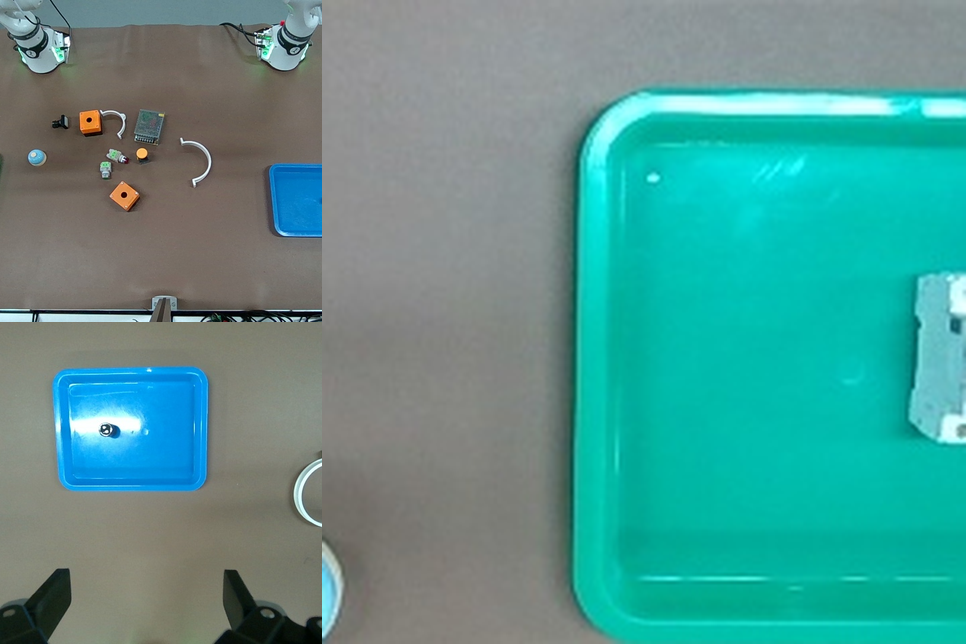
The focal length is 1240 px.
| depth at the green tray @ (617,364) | 59.0 centimeters. |
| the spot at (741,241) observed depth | 61.0 centimeters. |
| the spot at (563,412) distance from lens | 60.8 centimeters. |
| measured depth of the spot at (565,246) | 59.9 centimeters. |
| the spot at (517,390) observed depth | 60.4 centimeters. |
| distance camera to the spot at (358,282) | 58.7 centimeters. |
